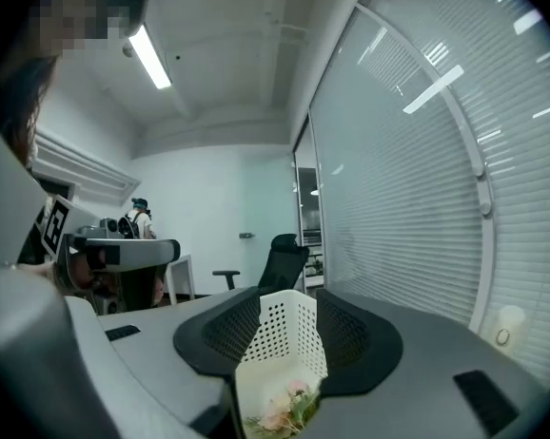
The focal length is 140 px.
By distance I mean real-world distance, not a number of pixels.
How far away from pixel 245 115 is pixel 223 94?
57.0 cm

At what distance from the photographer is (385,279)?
0.520 meters

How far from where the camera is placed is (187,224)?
2.079 m

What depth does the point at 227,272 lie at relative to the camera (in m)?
1.230

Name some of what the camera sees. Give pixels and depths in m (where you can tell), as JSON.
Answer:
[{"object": "flowers", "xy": [284, 412]}, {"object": "basket", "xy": [284, 339], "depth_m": 0.319}]

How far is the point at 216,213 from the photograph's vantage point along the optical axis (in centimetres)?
211.4

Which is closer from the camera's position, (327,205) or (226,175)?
(327,205)

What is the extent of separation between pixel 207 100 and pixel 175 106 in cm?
61.9

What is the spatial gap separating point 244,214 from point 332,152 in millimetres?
1529

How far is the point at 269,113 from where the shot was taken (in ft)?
7.667

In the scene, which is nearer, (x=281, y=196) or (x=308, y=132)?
(x=308, y=132)

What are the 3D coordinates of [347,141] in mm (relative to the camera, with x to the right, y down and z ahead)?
(444, -490, 759)

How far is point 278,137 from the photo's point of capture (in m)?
2.284

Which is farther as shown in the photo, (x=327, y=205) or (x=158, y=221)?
(x=158, y=221)

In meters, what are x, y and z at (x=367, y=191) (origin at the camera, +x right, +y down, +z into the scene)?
(0.471, -0.144, 0.640)

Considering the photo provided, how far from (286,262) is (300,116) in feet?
5.734

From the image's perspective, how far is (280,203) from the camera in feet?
7.151

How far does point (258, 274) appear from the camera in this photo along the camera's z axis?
6.813ft
